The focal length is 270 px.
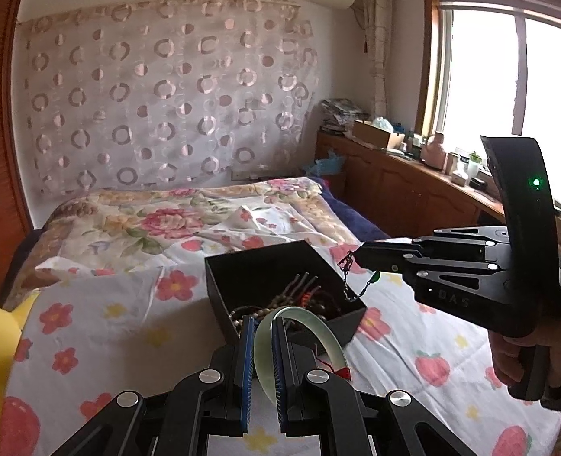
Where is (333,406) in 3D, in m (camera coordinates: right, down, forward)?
(0.014, 0.044, 0.055)

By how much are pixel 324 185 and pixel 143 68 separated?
1.480 meters

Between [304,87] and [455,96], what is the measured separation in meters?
1.221

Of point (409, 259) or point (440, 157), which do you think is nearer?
point (409, 259)

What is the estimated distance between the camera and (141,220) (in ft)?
3.269

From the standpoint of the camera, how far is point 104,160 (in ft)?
5.269

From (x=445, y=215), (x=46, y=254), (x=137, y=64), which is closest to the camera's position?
(x=46, y=254)

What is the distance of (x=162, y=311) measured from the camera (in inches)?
10.77

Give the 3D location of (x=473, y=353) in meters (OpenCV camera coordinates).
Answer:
(0.258, 0.153, 0.252)

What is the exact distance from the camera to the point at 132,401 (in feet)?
0.167

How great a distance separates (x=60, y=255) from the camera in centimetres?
66.1

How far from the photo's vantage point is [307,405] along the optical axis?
6.1 centimetres

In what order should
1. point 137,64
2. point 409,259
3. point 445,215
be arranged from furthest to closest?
1. point 137,64
2. point 445,215
3. point 409,259

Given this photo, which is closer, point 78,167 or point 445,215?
point 445,215

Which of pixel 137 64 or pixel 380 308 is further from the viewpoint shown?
pixel 137 64

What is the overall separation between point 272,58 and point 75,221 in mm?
1760

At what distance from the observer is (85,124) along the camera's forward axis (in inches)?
55.82

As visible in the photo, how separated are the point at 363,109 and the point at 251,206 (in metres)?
1.577

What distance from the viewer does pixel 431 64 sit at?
1.499 metres

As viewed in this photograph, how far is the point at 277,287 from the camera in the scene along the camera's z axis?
0.328 metres

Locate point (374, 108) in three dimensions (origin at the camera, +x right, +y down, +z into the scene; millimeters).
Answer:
(778, -1002, 1959)

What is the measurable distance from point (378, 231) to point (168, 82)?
1660 millimetres

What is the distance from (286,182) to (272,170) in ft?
2.578
